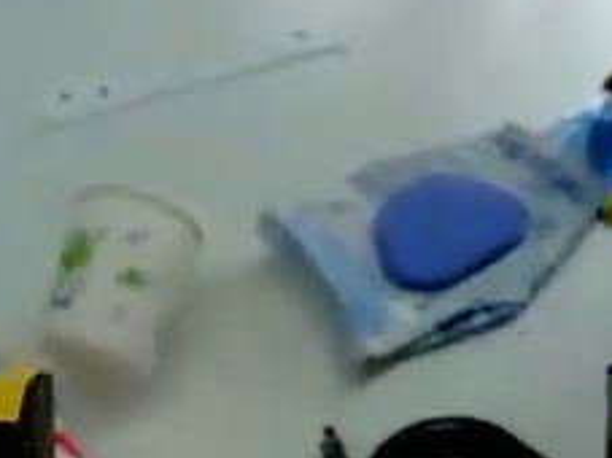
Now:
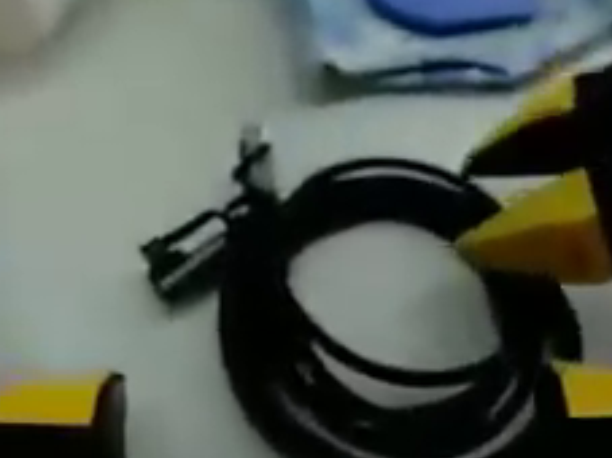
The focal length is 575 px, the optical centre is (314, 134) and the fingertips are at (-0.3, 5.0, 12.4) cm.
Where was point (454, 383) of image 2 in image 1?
out of view
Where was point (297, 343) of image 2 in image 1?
out of view
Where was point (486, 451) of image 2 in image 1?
out of view
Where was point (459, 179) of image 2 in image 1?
[482, 422]
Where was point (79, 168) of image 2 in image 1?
out of view
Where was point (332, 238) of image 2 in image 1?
out of view
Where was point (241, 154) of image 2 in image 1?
[323, 454]
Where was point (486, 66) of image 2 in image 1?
[489, 306]
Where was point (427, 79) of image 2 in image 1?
[445, 336]
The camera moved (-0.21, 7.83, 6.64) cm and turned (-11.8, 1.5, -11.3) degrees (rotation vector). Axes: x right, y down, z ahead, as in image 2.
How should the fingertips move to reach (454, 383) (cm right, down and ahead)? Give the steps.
In image 1: out of view, so can't triangulate
Estimated depth ≈ 14.3 cm
Right of the camera ≈ 3.8 cm
Down from the camera ≈ 6.8 cm
Offset = (right, down, depth) − fingertips = (3.8, 6.8, 14.3) − (-0.3, 5.0, 12.4) = (4.1, 1.8, 1.9) cm
Between the fingers? no
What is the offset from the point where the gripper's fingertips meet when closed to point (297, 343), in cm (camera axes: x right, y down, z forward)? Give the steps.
In image 1: out of view, so can't triangulate
Estimated depth ≈ 14.3 cm
Right of the camera ≈ -0.4 cm
Down from the camera ≈ 5.5 cm
Offset = (right, down, depth) − fingertips = (-0.4, 5.5, 14.3) − (-0.3, 5.0, 12.4) = (-0.1, 0.5, 1.9) cm
Between the fingers? no
